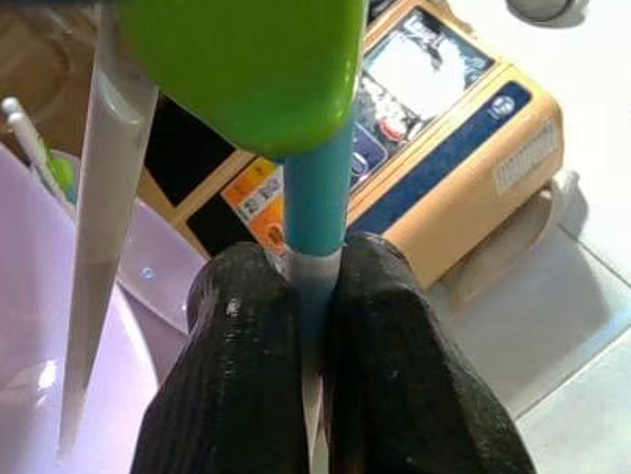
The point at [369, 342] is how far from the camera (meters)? Approximately 0.069 m.
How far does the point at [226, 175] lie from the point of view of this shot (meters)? Approximately 0.433 m.
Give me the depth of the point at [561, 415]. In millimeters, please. 476 mm.
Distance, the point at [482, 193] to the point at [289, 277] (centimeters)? Estimated: 33.7 cm.
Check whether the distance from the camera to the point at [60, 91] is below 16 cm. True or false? False
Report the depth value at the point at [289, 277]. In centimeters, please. Maybe 8.3 cm.
